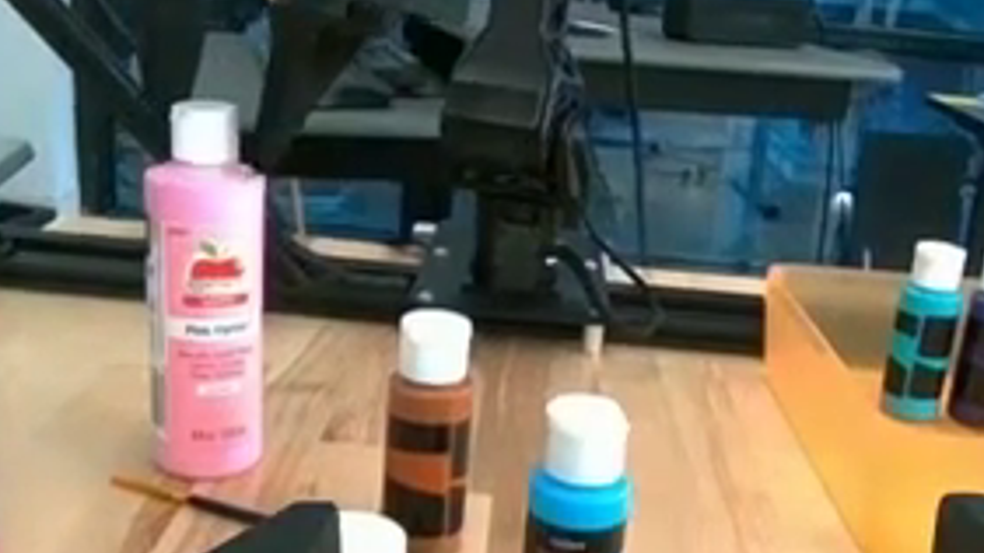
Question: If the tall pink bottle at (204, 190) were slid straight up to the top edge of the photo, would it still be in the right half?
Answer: no

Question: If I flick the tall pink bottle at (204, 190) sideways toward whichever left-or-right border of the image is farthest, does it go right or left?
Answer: right

